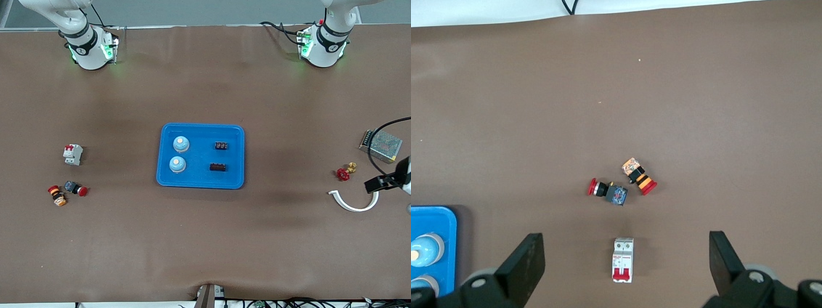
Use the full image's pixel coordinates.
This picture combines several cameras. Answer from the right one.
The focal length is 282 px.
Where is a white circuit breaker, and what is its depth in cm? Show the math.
Pixel: (622, 259)
Edges: (612, 260), (633, 260)
Span in the image = 633 - 612 = 21 px
Physical span ~ 3.8 cm
Depth = focal length * physical span / span in the image = 282 * 3.8 / 21 = 51.0 cm
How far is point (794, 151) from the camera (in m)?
0.60
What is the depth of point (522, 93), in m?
0.62
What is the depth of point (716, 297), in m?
0.09
